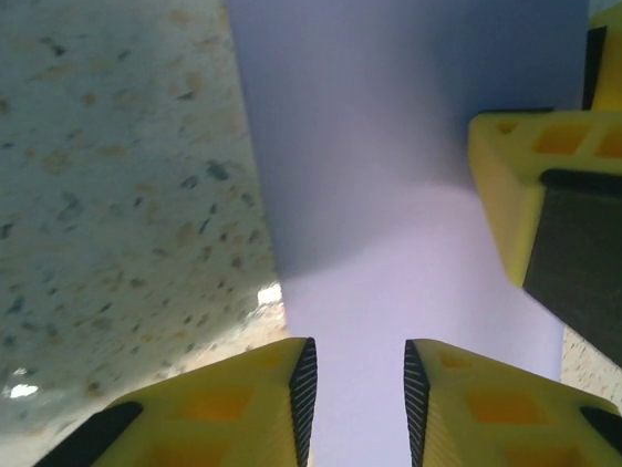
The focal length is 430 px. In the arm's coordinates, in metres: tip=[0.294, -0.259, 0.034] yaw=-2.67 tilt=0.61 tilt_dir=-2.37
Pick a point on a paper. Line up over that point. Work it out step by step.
Paper: at (376, 135)
Spot straight below the gripper: (309, 309)
Gap right in the picture ≈ 0.020 m
Gap up in the picture ≈ 0.044 m
Picture right, in the arm's axes = (cos(yaw), sin(yaw)) = (cos(-2.67), sin(-2.67)) = (-0.891, -0.454)
Picture up, in the arm's axes = (-sin(yaw), cos(yaw)) = (0.454, -0.891)
Move = gap right · picture right + gap up · picture up = 0.020 · (-0.891, -0.454) + 0.044 · (0.454, -0.891) = (0.002, -0.048) m
Goal = tip + move = (0.294, -0.259) + (0.002, -0.048) = (0.296, -0.307) m
Length of the move = √(0.002² + (-0.048)²) = 0.048 m
Already lined up (within 0.02 m)? 0.048 ≥ 0.02, so no
